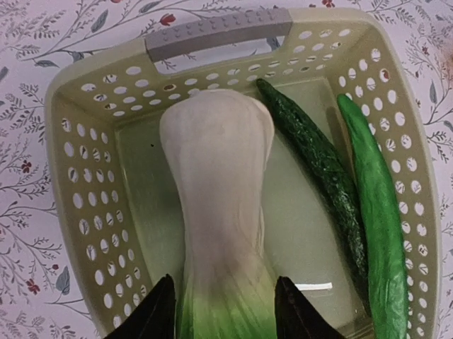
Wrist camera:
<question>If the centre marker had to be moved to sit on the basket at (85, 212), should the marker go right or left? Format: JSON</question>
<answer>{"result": "left"}</answer>
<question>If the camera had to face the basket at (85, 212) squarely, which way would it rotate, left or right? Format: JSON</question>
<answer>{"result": "left"}</answer>
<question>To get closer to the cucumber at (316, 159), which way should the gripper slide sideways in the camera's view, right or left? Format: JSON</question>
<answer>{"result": "right"}</answer>
